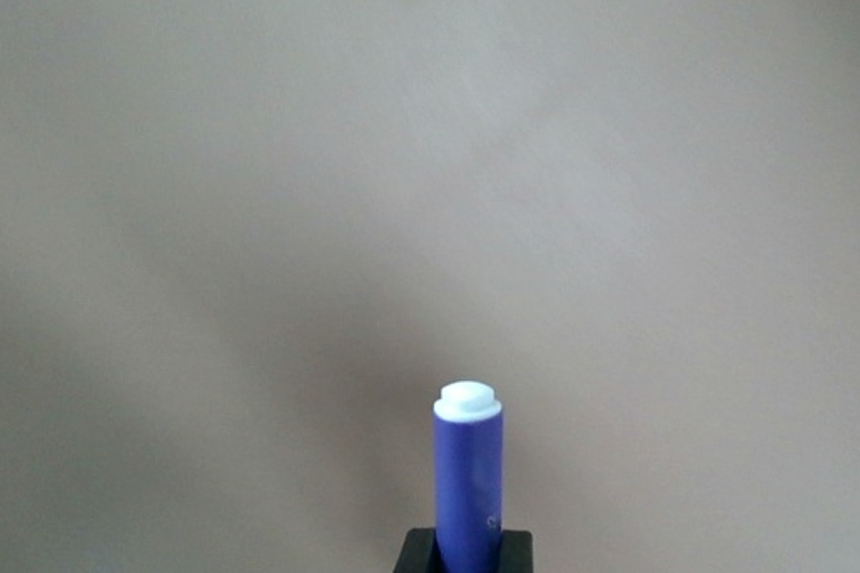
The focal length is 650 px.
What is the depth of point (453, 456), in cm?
14.5
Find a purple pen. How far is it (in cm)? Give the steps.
Location: (466, 411)
Edge pixels: (440, 550), (498, 550)
Apparent size = 498 - 440 = 58 px
True size ≈ 1.4 cm
Depth = focal length * true size / apparent size = 650 * 1.4 / 58 = 15.7 cm
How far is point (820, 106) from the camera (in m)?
0.344
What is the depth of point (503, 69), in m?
0.333
